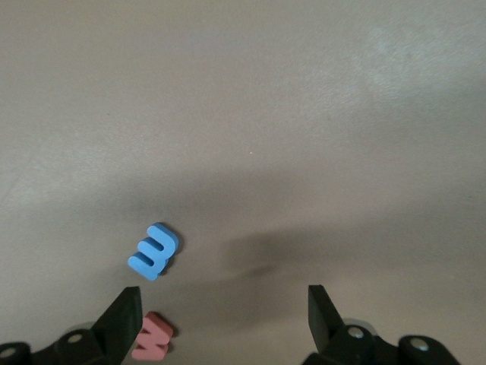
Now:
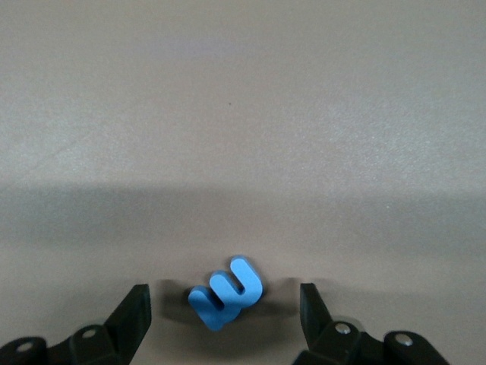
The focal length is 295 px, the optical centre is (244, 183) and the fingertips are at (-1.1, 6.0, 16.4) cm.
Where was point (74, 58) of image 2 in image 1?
out of view
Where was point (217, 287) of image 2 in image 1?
[144, 250]
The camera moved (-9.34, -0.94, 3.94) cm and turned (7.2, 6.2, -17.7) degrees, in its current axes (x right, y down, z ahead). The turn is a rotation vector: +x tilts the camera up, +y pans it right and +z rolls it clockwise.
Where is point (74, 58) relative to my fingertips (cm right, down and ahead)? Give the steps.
Same point in image 1: out of view, so can't triangulate
Depth ≈ 16.2 cm
Right of the camera ≈ -9.5 cm
Down from the camera ≈ -7.0 cm
From the fingertips = (right, down, depth) - fingertips = (-9.5, -7.0, 16.2) - (-1.1, 6.0, 16.4) = (-8.4, -13.0, -0.2) cm
Between the fingers? no
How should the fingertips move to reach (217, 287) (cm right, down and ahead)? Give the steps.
Same point in image 1: (144, 250)
Lens distortion: small
Corrected for the turn = (144, 250) rotated by (-7.2, -6.2, 17.7) degrees = (80, 252)
Shift in x = 80 - 217 = -137 px
Pixels from centre = 80 - 244 = -164 px
Depth = (focal length · move right - pixels from centre · move ahead) / shift = (295 · (-9.34) - (-164) · 3.94) / (-137) = (-2755.3 - (-646.16)) / (-137) = -2109.14 / (-137) = 15.4 cm
Right of the camera = (x - centre x) · depth / focal length = (217 - 244) · 15.4 / 295 = -1.4 cm
Down from the camera = (y - centre y) · depth / focal length = (287 - 183) · 15.4 / 295 = 5.4 cm
From the fingertips = (right, down, depth) - fingertips = (-1.4, 5.4, 15.4) - (-1.1, 6.0, 16.4) = (-0.3, -0.6, -1.0) cm
Between the fingers? yes
